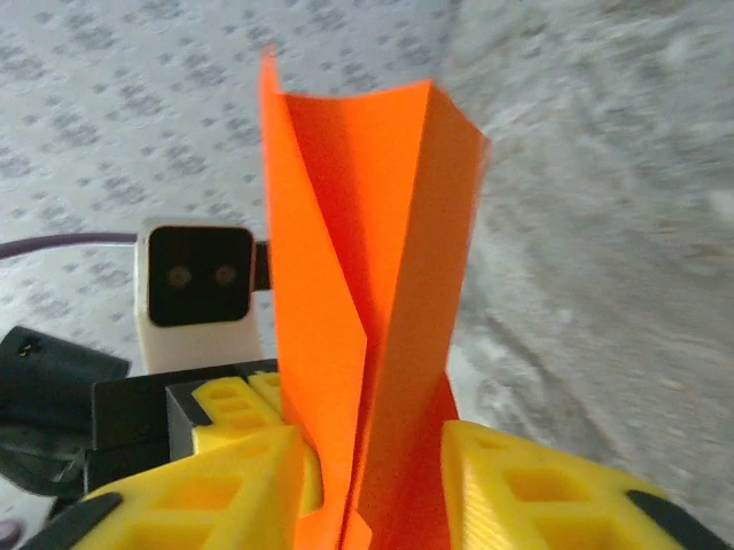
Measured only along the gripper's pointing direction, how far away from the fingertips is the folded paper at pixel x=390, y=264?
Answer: 1.7 centimeters.
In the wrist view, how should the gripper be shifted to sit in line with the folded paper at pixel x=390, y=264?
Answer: 0.4 centimeters to the right, 3.4 centimeters up.
